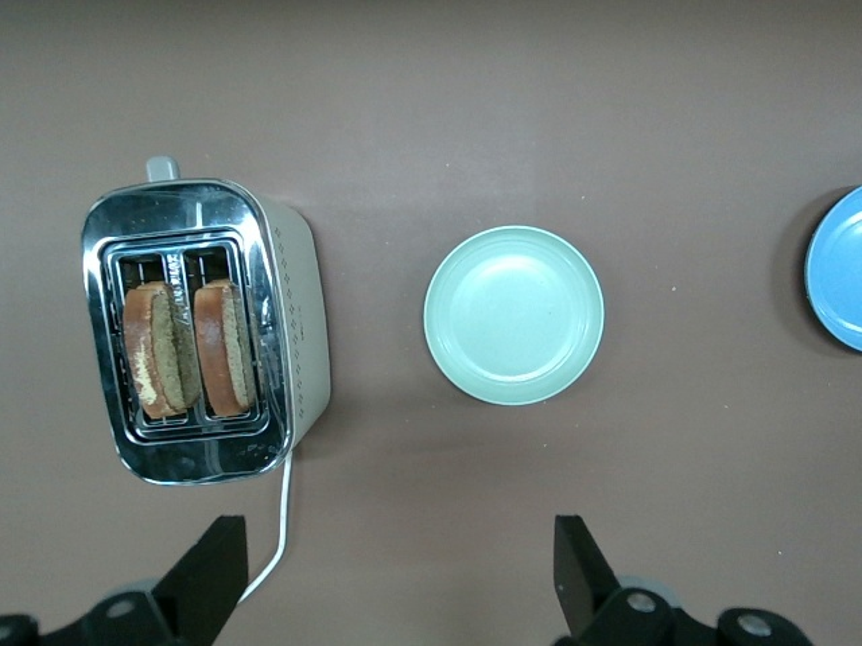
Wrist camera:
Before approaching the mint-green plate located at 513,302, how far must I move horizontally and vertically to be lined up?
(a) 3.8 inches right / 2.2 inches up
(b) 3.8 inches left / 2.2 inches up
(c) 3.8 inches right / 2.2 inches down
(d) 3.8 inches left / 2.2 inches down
(a)
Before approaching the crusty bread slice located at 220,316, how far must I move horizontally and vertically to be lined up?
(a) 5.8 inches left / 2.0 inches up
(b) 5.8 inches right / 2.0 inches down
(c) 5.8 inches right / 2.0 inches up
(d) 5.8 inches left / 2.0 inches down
(a)
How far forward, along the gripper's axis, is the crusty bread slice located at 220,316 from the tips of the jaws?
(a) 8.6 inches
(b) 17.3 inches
(a)
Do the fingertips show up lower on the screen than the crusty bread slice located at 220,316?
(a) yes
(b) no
(a)
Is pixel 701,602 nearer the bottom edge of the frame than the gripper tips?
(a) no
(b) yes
(b)
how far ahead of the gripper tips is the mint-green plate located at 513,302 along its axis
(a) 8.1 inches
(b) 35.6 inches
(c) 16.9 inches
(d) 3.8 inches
(c)
